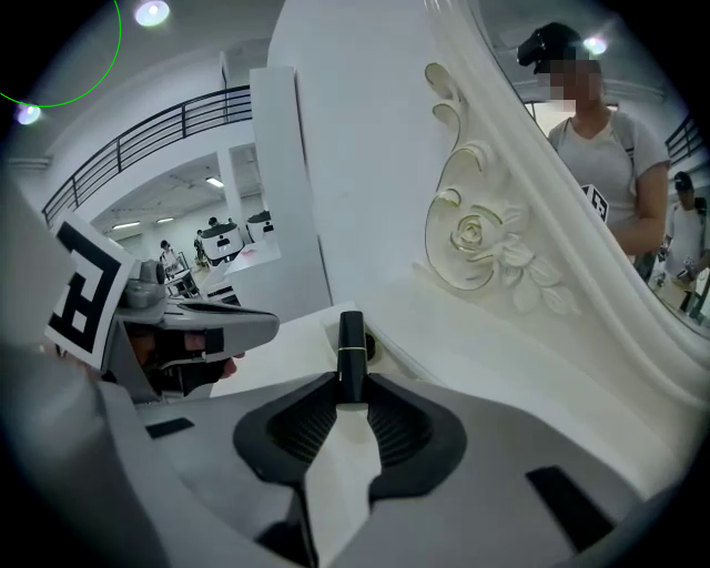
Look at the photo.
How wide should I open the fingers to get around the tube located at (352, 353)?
2.1cm.

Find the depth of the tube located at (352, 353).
11.7cm.

